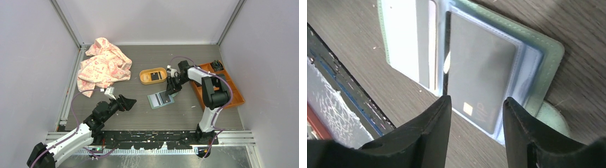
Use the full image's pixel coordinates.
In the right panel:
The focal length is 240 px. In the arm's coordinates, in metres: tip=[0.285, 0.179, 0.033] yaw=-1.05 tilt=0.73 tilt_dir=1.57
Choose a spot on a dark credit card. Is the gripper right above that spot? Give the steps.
Dark credit card: at (481, 64)
Spot straight below the gripper: (492, 87)
Error right in the picture ≈ -0.009 m
Error up in the picture ≈ 0.015 m
Picture right, in the arm's axes = (cos(yaw), sin(yaw)) = (cos(-1.05), sin(-1.05)) = (0.498, -0.867)
Picture up, in the arm's axes = (-sin(yaw), cos(yaw)) = (0.867, 0.498)
Move = error right * picture right + error up * picture up = -0.009 * (0.498, -0.867) + 0.015 * (0.867, 0.498) = (0.009, 0.015) m
New position = tip + move = (0.285, 0.179) + (0.009, 0.015) = (0.294, 0.194) m
Length of the move = sqrt(0.009^2 + 0.015^2) = 0.017 m
Lined up (within 0.02 m)? 0.017 < 0.02, so yes
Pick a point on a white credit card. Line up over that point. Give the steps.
White credit card: at (401, 25)
Spot straight below the gripper: (492, 87)
Error right in the picture ≈ -0.086 m
Error up in the picture ≈ 0.026 m
Picture right, in the arm's axes = (cos(yaw), sin(yaw)) = (cos(-1.05), sin(-1.05)) = (0.498, -0.867)
Picture up, in the arm's axes = (-sin(yaw), cos(yaw)) = (0.867, 0.498)
Move = error right * picture right + error up * picture up = -0.086 * (0.498, -0.867) + 0.026 * (0.867, 0.498) = (-0.020, 0.088) m
New position = tip + move = (0.285, 0.179) + (-0.020, 0.088) = (0.265, 0.267) m
Length of the move = sqrt((-0.020)^2 + 0.088^2) = 0.090 m
Lined up before the move (within 0.02 m)? 0.090 >= 0.02, so no
